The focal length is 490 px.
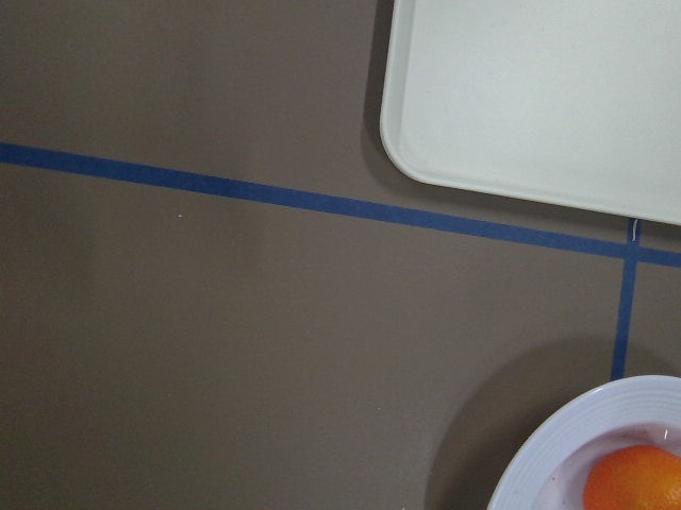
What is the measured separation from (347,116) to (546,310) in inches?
6.78

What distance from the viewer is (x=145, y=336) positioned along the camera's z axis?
0.264 meters

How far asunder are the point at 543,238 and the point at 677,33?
16.6cm

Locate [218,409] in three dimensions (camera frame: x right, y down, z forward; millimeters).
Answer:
(-67, 84, 272)

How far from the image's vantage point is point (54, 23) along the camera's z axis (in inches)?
10.02

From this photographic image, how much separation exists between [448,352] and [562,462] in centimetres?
9.5

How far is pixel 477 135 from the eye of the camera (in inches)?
11.70

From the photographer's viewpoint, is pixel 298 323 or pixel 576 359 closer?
pixel 298 323

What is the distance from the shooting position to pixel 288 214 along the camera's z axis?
0.914ft

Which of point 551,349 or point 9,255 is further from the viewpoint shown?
point 551,349

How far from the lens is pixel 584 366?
31.7 cm

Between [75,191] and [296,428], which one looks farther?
[296,428]

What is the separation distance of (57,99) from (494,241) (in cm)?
25.6

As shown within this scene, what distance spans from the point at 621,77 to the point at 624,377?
7.69 inches

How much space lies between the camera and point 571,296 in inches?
12.38

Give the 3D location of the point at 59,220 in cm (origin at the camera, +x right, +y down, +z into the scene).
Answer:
(-14.6, -1.9, 25.6)

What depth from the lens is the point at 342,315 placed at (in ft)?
0.936

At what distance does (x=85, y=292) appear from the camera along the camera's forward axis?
25.8 cm

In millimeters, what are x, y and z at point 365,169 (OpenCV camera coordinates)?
(15, -51, 287)

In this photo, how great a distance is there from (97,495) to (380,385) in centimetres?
16.3

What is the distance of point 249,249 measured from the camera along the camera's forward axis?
0.275 meters
